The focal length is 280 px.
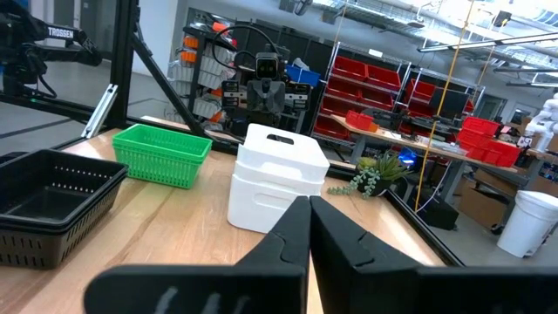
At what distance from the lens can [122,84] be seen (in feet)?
2.20

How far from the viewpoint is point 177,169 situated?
46.9 centimetres

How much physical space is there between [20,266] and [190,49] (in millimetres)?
2461

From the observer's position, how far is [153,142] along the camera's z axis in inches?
21.95

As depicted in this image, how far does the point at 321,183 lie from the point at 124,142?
0.32 metres

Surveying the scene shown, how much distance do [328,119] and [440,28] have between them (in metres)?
2.27

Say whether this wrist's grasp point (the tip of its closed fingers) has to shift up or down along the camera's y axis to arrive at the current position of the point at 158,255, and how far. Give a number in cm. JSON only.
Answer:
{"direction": "down", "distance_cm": 9.6}

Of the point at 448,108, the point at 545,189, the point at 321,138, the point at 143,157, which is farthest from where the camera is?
the point at 321,138

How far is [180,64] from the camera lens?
245.4 centimetres

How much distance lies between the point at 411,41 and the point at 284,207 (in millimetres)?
4950

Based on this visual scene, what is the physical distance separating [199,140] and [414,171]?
12.559ft

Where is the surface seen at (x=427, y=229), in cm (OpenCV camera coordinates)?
(29.1, 14.1, 55.4)

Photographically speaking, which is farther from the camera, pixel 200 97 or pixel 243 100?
pixel 200 97

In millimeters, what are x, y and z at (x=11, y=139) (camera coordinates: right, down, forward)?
(-2175, -148, 2264)

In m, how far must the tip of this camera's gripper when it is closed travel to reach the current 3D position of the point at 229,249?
0.29

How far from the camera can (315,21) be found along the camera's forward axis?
4.31 meters

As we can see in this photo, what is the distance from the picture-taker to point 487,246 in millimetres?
2496

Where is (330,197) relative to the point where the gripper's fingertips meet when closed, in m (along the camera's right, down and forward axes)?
(0.102, 0.068, 0.516)

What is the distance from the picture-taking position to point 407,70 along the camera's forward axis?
4002mm

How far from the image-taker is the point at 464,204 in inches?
123.69

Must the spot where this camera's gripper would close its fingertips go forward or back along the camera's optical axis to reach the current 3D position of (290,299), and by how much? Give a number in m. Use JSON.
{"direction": "back", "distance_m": 0.073}

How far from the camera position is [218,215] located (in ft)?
1.45

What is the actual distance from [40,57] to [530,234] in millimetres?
3316

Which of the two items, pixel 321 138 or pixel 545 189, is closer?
pixel 545 189

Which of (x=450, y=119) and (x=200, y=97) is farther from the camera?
(x=450, y=119)

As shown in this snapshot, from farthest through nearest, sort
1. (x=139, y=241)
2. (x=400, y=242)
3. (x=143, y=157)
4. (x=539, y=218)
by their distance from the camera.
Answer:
(x=539, y=218) → (x=400, y=242) → (x=143, y=157) → (x=139, y=241)

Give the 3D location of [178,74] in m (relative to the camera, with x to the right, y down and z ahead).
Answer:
(-0.903, -0.742, 2.494)
